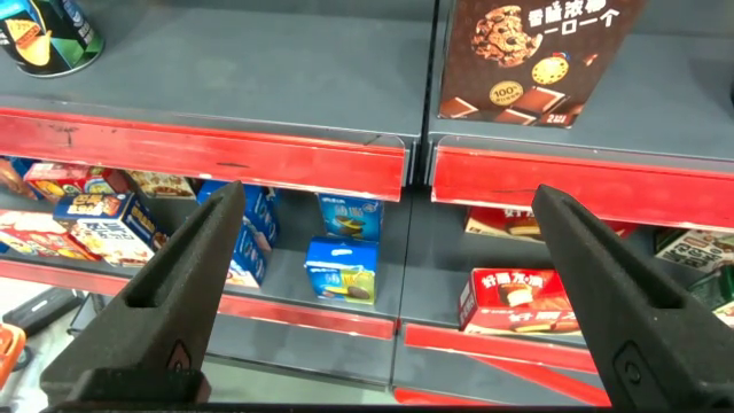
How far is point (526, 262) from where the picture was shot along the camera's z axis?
638 mm

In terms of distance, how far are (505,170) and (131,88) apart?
0.974 feet

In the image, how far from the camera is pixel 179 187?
68.2 cm

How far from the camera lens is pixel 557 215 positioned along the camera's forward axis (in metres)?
0.109

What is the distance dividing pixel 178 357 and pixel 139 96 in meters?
0.289

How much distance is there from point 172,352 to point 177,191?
69.5cm

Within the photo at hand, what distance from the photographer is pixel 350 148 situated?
0.914 ft

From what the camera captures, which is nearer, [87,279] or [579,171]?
[579,171]

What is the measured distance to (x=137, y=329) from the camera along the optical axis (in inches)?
2.68

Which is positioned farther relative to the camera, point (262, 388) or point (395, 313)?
point (262, 388)

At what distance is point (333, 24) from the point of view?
0.353 metres

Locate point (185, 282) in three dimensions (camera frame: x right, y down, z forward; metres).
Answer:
(-0.038, 0.016, 0.079)

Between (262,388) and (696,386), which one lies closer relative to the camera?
(696,386)

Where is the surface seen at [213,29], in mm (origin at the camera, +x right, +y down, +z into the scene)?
(-140, -164, 348)

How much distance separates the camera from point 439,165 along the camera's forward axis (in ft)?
0.859

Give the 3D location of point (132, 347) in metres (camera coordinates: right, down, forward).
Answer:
(-0.040, 0.025, 0.065)

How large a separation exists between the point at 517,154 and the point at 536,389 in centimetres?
79.1

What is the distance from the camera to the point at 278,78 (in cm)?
31.1

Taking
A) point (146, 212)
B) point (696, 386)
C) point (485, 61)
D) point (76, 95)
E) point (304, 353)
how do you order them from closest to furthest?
point (696, 386), point (485, 61), point (76, 95), point (146, 212), point (304, 353)

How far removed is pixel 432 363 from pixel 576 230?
87.3cm

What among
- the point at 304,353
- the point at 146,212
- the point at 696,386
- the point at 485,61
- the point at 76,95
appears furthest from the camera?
the point at 304,353

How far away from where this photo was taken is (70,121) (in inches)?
11.43

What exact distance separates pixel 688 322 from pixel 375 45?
1.038 feet
